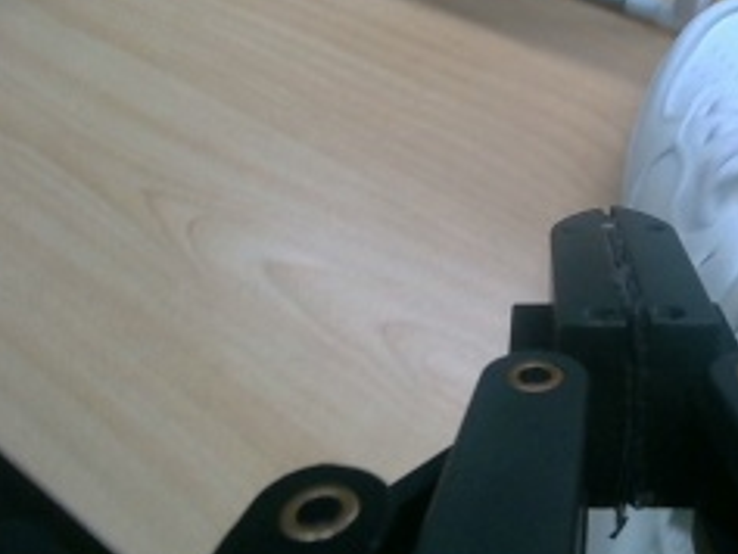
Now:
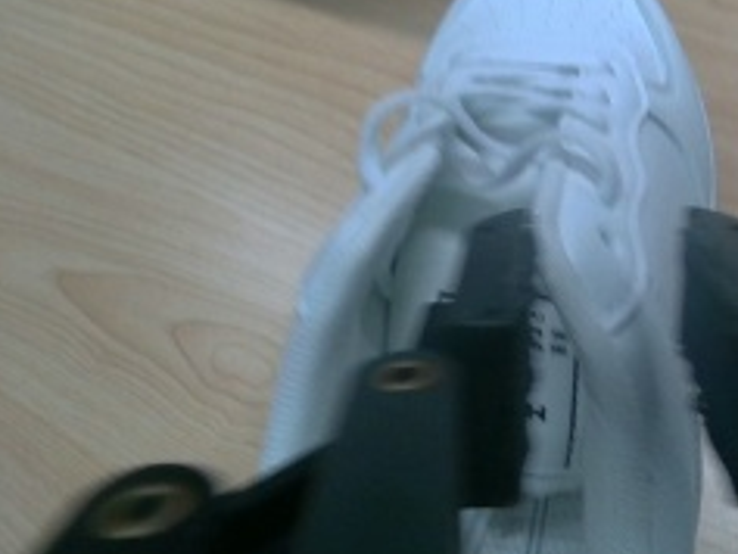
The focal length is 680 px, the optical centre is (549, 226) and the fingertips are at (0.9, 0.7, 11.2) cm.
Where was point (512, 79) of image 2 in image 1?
out of view
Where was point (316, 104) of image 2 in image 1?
[505, 124]
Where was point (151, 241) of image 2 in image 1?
[353, 241]
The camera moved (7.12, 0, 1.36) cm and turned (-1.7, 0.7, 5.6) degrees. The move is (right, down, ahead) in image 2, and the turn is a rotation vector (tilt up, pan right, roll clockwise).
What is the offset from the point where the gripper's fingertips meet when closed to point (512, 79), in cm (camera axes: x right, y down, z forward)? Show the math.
In image 1: out of view, so can't triangulate
Depth ≈ 17.7 cm
Right of the camera = (x - centre x) × depth / focal length = (512 - 549) × 17.7 / 680 = -1.0 cm
Down from the camera = (y - centre y) × depth / focal length = (79 - 226) × 17.7 / 680 = -3.8 cm
From the fingertips = (right, down, depth) - fingertips = (-1.0, -3.8, 17.7) - (0.9, 0.7, 11.2) = (-1.9, -4.5, 6.5) cm
Between the fingers? no
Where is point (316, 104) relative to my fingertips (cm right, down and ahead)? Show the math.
In image 1: (505, 124)
Lens distortion: small
With the camera's turn undone = (505, 124) rotated by (1.7, -0.7, -5.6) degrees = (486, 108)
Disparity in x = 486 - 316 = 170 px
Pixels from centre = 486 - 549 = -63 px
Depth = (focal length × move right - pixels from centre × move ahead) / disparity = (680 × 7.12 - (-63) × 1.36) / 170 = (4841.6 - (-85.68)) / 170 = 4927.28 / 170 = 29.0 cm
Right of the camera = (x - centre x) × depth / focal length = (316 - 549) × 29.0 / 680 = -9.9 cm
Down from the camera = (y - centre y) × depth / focal length = (104 - 226) × 29.0 / 680 = -5.2 cm
From the fingertips = (right, down, depth) - fingertips = (-9.9, -5.2, 29.0) - (0.9, 0.7, 11.2) = (-10.8, -5.9, 17.8) cm
Between the fingers? no
